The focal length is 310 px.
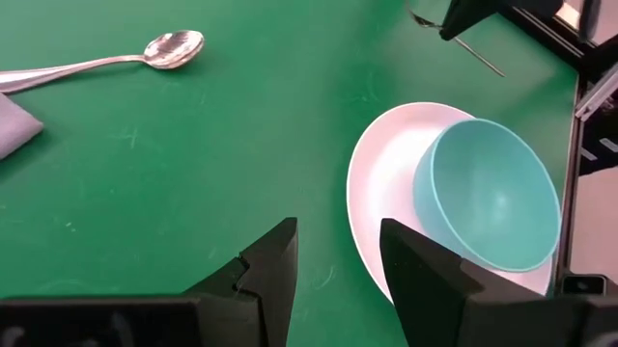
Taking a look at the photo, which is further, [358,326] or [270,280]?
[358,326]

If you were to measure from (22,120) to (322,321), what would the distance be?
31.8 cm

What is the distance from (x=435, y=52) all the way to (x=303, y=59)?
223mm

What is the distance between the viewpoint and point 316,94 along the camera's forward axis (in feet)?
1.290

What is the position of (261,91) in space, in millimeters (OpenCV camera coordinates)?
(-61, -103, 374)

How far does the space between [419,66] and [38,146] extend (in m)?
0.465

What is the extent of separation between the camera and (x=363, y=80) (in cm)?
42.1

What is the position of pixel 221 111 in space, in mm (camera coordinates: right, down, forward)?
(-100, -73, 348)

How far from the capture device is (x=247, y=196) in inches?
12.46

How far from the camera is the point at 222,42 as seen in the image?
0.384m

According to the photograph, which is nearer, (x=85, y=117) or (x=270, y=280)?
(x=270, y=280)

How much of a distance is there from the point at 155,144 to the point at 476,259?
0.314 m

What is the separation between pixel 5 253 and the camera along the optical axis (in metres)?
0.236

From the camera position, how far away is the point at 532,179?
13.13 inches

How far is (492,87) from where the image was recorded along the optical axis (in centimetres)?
49.9

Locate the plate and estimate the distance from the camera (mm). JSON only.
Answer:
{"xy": [387, 193], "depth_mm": 354}

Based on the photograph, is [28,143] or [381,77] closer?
[28,143]

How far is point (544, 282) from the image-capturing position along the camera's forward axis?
34.6cm
